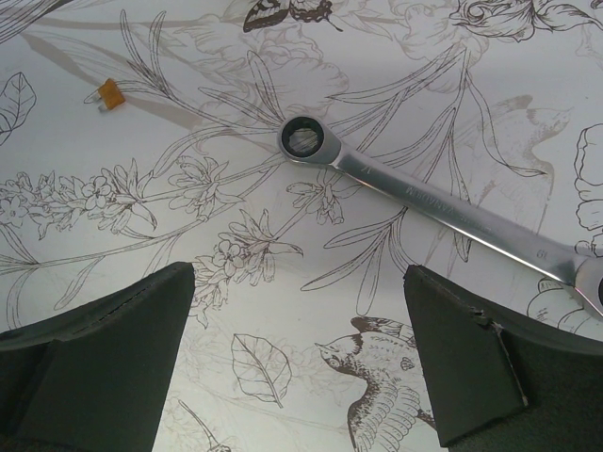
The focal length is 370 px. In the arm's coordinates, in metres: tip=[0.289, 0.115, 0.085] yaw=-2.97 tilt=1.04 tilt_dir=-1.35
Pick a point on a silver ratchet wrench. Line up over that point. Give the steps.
Silver ratchet wrench: pixel (424, 198)
Spot straight below the gripper: (308, 278)
Gap right in the image ≈ 0.071 m
Gap up in the image ≈ 0.047 m
Image right, in the arm's axes = (cos(yaw), sin(yaw)) = (cos(-2.97), sin(-2.97)) = (-0.985, -0.171)
Image up, in the arm's axes = (-sin(yaw), cos(yaw)) = (0.171, -0.985)
Move = gap right * image right + gap up * image up = 0.071 * (-0.985, -0.171) + 0.047 * (0.171, -0.985) = (-0.062, -0.058) m
New position = tip + move = (0.289, 0.115) + (-0.062, -0.058) = (0.227, 0.057) m
Distance to move = sqrt((-0.062)^2 + (-0.058)^2) = 0.085 m
Lined up to begin with (within 0.02 m)? 0.085 >= 0.02, so no
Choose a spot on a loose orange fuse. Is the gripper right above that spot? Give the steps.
Loose orange fuse: pixel (109, 92)
Spot straight below the gripper: (308, 278)
Gap right in the image ≈ -0.134 m
Gap up in the image ≈ 0.127 m
Image right, in the arm's axes = (cos(yaw), sin(yaw)) = (cos(-2.97), sin(-2.97)) = (-0.985, -0.171)
Image up, in the arm's axes = (-sin(yaw), cos(yaw)) = (0.171, -0.985)
Move = gap right * image right + gap up * image up = -0.134 * (-0.985, -0.171) + 0.127 * (0.171, -0.985) = (0.154, -0.102) m
New position = tip + move = (0.289, 0.115) + (0.154, -0.102) = (0.443, 0.013) m
Distance to move = sqrt(0.154^2 + (-0.102)^2) = 0.185 m
Lined up (within 0.02 m)? 0.185 >= 0.02, so no
